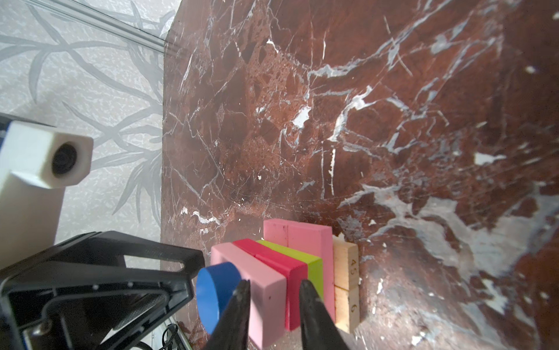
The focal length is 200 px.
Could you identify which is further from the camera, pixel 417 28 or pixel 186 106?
pixel 186 106

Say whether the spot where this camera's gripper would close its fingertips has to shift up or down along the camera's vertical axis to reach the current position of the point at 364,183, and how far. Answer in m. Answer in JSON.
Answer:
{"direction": "up", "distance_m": 0.046}

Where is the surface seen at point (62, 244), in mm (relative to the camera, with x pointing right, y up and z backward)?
(-145, -44, -136)

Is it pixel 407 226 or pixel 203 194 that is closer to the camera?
pixel 407 226

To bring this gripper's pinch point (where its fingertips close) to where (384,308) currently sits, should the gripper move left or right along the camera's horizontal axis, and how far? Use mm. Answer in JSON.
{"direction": "right", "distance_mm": 70}

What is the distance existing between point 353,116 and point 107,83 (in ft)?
2.406

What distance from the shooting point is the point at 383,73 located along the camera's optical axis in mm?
125

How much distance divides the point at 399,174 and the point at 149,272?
0.519 ft

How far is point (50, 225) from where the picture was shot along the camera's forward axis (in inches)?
5.22

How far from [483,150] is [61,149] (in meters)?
0.225

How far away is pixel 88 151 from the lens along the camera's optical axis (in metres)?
0.132

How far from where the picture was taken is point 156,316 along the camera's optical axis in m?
0.119

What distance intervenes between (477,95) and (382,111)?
0.042 metres

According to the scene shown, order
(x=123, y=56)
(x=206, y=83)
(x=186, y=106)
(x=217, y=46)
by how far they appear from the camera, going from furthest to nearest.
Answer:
(x=123, y=56)
(x=186, y=106)
(x=206, y=83)
(x=217, y=46)

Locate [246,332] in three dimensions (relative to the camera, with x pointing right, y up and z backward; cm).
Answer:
(-1.1, -6.0, -8.2)

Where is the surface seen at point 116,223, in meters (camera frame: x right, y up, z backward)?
(-0.462, -0.130, -0.584)

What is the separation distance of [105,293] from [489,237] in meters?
0.193

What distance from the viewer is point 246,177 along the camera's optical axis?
24.3 centimetres

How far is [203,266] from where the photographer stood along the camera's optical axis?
0.159m

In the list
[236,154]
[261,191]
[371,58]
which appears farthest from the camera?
[236,154]

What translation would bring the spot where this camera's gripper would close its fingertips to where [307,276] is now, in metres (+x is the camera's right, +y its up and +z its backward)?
(0.020, -0.002, -0.016)

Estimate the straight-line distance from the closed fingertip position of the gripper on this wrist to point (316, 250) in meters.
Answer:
0.043

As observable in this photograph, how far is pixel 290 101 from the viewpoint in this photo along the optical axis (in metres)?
0.188

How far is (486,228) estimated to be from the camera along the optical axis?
0.296 feet

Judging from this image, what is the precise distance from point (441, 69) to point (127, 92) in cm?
76.5

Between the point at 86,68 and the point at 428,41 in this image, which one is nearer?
the point at 428,41

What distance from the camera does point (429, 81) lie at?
0.108m
